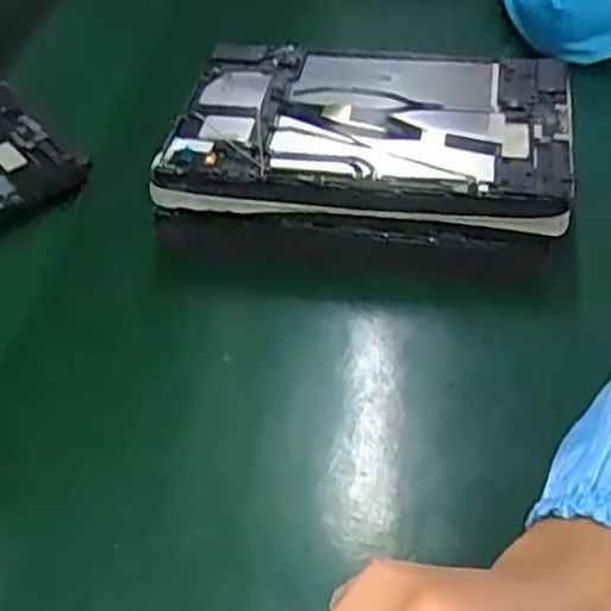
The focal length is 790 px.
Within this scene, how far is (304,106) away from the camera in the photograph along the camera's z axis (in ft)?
1.724

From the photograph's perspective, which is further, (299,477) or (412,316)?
(412,316)

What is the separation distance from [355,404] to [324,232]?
11.6cm

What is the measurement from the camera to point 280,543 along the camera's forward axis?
1.194 feet

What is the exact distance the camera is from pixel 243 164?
479 millimetres

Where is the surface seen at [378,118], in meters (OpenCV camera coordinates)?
(0.046, -0.114, 0.501)

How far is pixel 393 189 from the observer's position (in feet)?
1.506

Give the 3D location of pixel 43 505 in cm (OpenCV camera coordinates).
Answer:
(-13.0, 10.0, 39.4)

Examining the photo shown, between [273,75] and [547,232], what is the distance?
0.713 feet

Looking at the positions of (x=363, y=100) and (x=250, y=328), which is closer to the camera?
(x=250, y=328)

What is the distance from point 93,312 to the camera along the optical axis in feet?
1.621

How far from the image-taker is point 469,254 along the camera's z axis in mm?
468

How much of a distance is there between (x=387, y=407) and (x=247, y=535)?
0.335 ft

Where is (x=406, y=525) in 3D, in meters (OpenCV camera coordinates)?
(0.049, 0.106, 0.369)

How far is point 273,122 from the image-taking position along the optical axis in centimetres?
51.9

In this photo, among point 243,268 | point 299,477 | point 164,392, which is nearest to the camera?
point 299,477

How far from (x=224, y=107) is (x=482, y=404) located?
24.7 cm

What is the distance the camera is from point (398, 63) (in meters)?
0.546

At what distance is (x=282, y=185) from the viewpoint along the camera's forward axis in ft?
1.544

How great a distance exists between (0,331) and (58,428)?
3.66 inches

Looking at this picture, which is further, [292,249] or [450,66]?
[450,66]

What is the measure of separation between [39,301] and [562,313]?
321 millimetres

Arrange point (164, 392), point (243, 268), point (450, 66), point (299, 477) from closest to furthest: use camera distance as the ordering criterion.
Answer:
1. point (299, 477)
2. point (164, 392)
3. point (243, 268)
4. point (450, 66)
